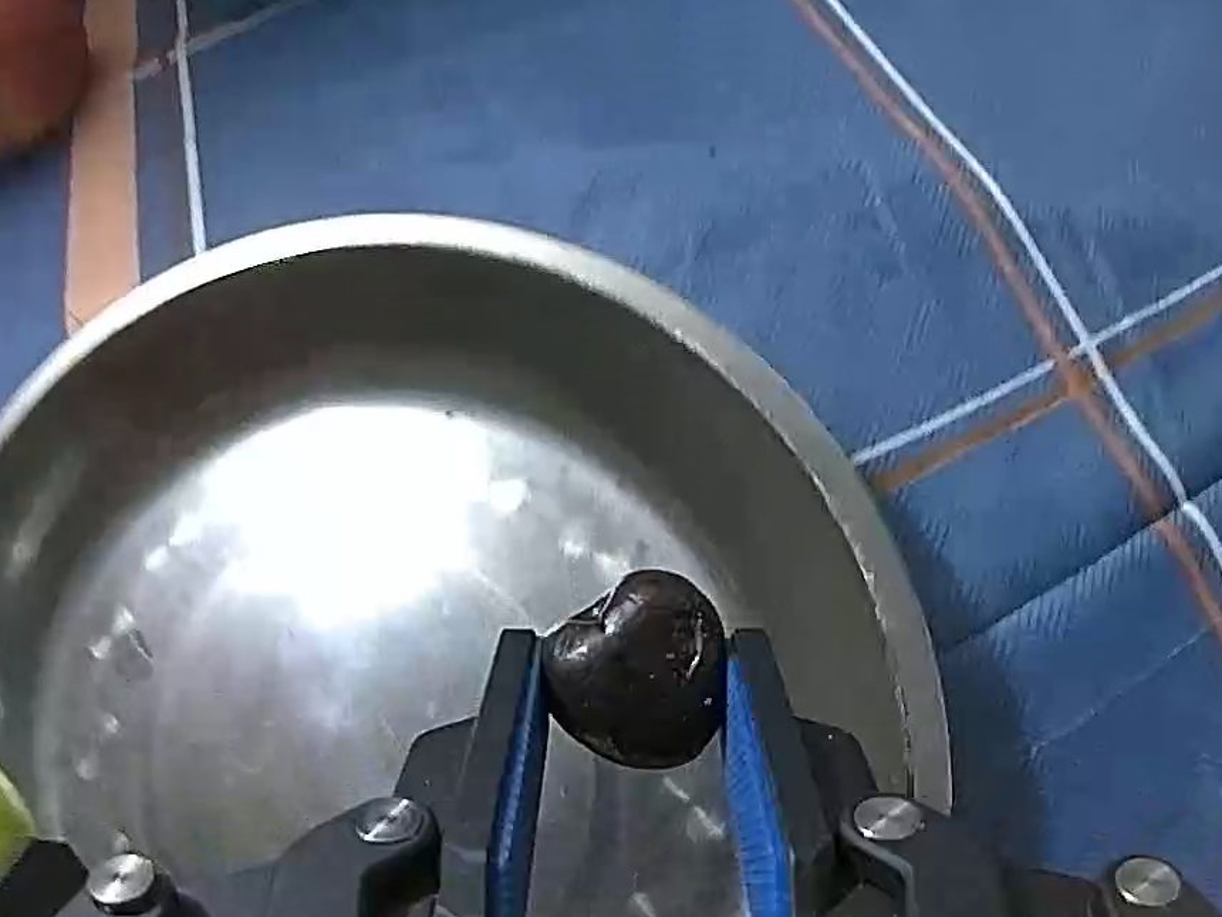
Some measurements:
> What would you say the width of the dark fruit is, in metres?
0.026
